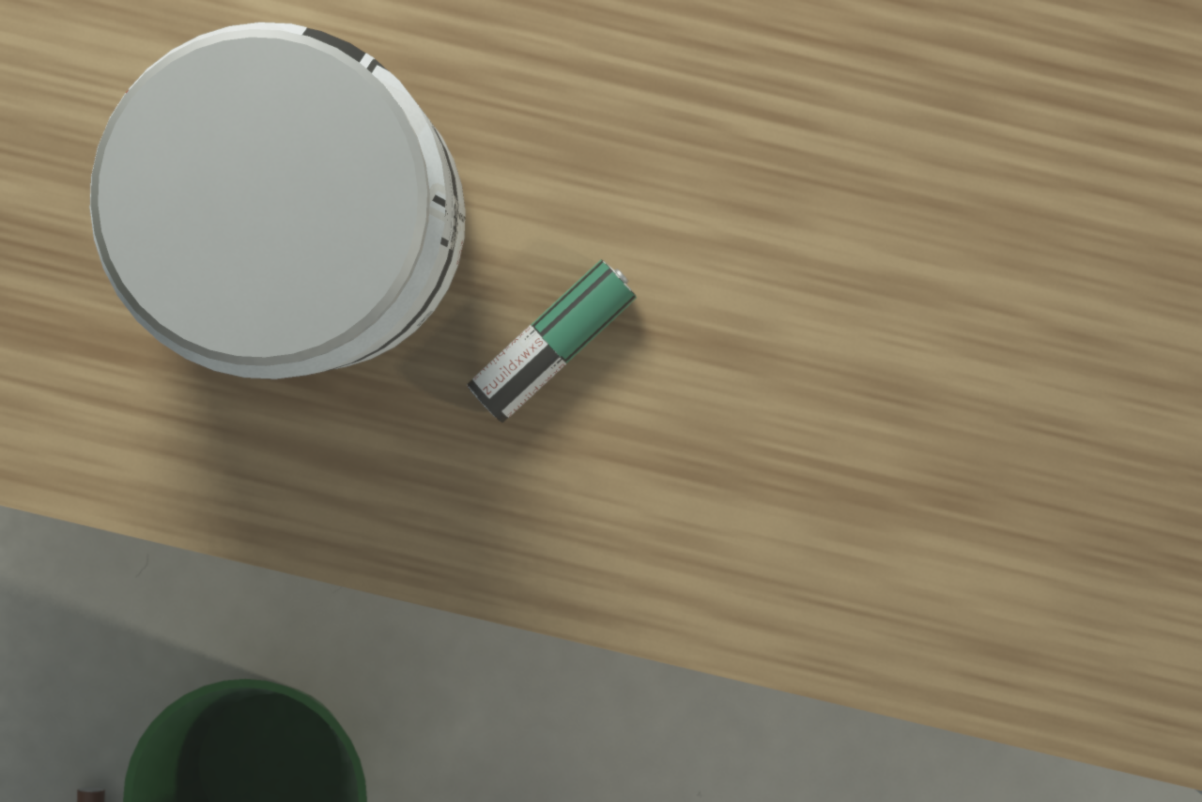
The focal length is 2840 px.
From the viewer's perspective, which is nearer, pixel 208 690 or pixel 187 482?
pixel 187 482

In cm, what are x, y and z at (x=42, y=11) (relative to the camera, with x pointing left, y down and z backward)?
(15.1, -10.5, -76.9)

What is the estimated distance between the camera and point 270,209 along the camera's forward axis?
634 millimetres

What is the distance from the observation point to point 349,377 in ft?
2.534

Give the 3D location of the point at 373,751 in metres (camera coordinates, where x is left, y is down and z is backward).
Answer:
(0.087, 0.134, -1.084)

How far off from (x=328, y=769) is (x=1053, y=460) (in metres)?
0.400

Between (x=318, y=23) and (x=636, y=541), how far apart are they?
0.165 meters

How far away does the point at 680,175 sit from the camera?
0.771 m

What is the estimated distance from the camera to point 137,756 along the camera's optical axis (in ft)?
3.279

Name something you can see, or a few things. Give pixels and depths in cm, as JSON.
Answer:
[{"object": "battery", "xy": [552, 340], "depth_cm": 75.8}]

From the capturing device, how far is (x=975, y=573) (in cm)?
77.5

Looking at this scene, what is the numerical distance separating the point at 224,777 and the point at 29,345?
347 mm

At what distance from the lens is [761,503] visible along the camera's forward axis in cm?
77.4

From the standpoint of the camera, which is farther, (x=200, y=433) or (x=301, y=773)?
(x=301, y=773)

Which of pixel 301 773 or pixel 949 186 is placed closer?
pixel 949 186

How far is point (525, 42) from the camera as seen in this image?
0.770 m

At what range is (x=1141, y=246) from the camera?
77.3 centimetres

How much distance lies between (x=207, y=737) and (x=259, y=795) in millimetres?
30
